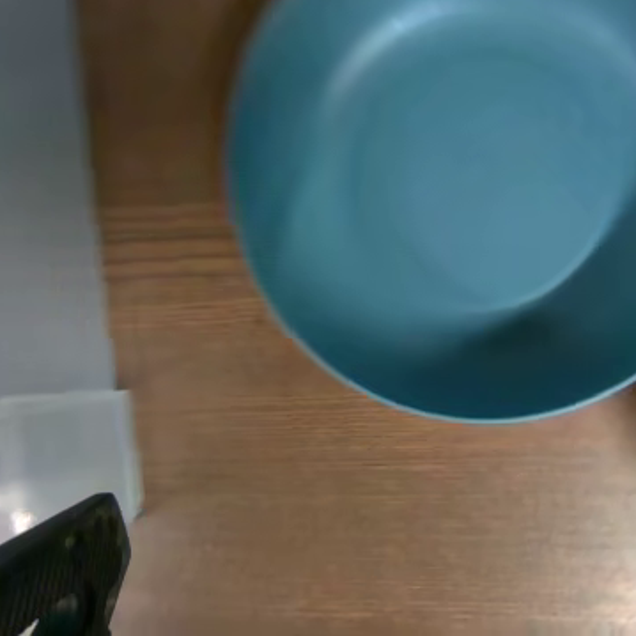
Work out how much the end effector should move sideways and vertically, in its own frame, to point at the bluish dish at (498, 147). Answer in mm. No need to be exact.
43 millimetres right; 32 millimetres up
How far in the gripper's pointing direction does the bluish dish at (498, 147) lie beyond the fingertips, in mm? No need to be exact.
197 millimetres
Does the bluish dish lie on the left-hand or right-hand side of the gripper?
right
